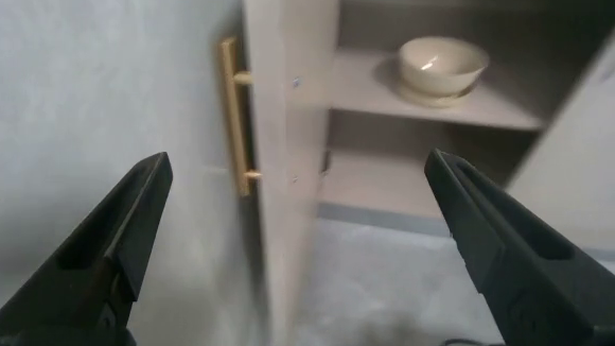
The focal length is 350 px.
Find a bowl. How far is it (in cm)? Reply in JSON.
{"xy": [443, 63], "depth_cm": 69.7}
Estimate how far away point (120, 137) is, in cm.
17.2
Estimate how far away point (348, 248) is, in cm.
95.1
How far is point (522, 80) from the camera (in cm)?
71.1
